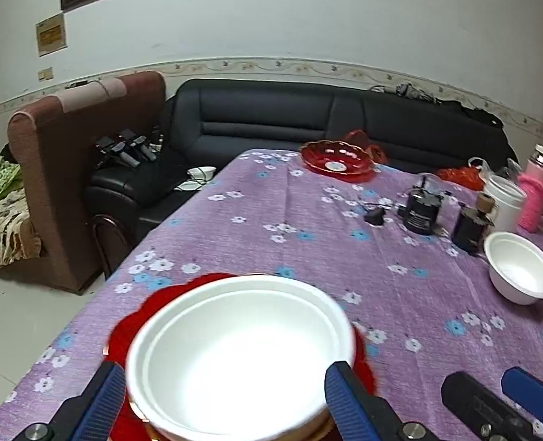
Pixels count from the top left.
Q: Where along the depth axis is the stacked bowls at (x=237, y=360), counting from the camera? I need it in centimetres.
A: In camera coordinates, the stacked bowls at (x=237, y=360) has a depth of 24.2cm.
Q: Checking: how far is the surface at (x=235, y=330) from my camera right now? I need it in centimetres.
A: Looking through the camera, the surface at (x=235, y=330) is about 25.6cm away.
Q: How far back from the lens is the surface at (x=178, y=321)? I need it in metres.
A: Relative to the camera, the surface at (x=178, y=321) sits at a depth of 0.239m.
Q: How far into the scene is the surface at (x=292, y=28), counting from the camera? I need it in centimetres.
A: The surface at (x=292, y=28) lies at roughly 152.5cm from the camera.
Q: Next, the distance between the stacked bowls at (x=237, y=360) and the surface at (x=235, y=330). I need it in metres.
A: Between the stacked bowls at (x=237, y=360) and the surface at (x=235, y=330), the distance is 0.026m.
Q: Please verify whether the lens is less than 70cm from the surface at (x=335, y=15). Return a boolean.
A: False
